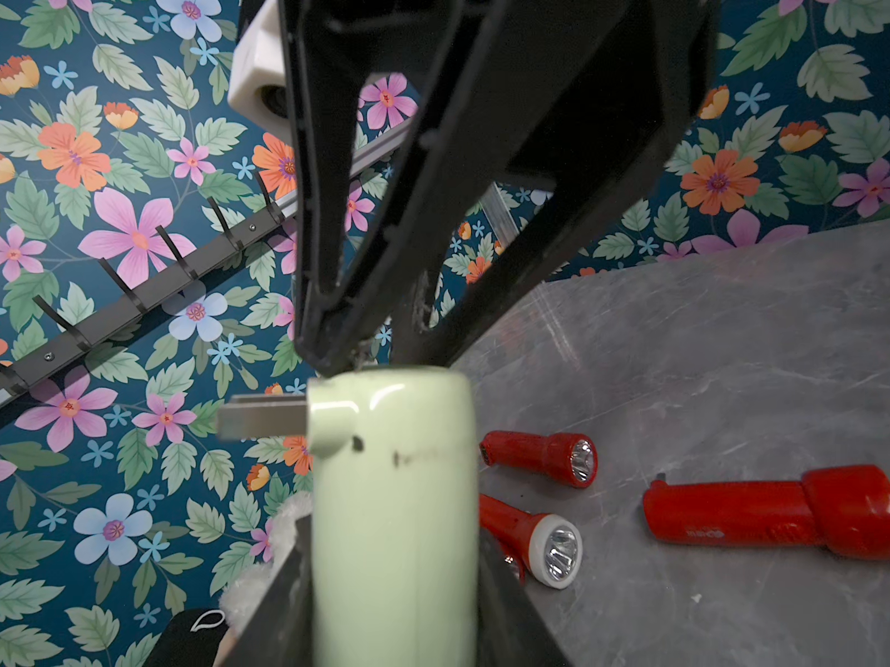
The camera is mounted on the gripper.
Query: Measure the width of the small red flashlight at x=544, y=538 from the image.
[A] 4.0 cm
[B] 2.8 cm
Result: [A]
